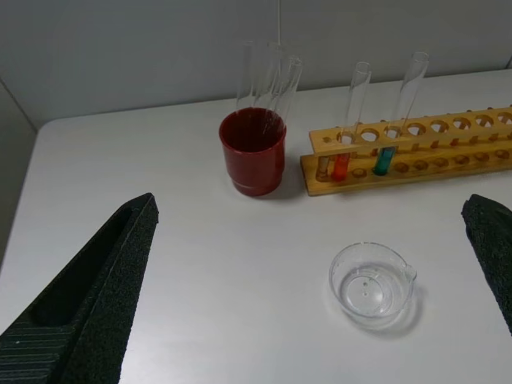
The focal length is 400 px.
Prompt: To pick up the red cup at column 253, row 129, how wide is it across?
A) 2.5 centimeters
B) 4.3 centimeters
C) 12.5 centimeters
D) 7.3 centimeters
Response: D) 7.3 centimeters

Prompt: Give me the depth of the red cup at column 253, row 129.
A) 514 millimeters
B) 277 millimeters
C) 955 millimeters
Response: A) 514 millimeters

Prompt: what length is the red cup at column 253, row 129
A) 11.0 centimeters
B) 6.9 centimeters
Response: A) 11.0 centimeters

